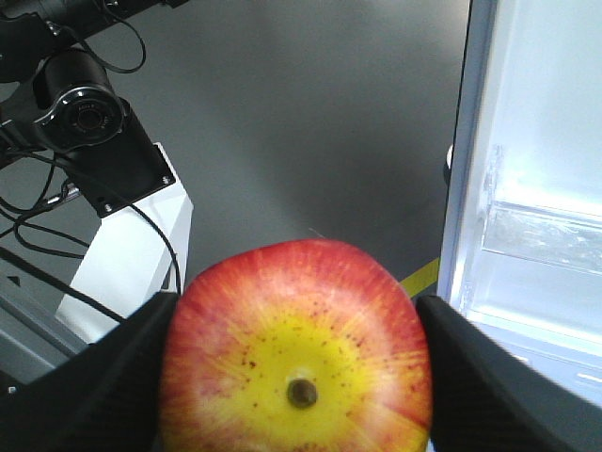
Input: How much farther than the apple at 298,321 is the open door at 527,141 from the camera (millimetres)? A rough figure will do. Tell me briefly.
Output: Estimated 349 mm.
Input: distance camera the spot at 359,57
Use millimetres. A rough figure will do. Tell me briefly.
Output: Close to 2062 mm.
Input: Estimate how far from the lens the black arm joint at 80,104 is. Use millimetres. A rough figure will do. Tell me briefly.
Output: It's about 386 mm away.
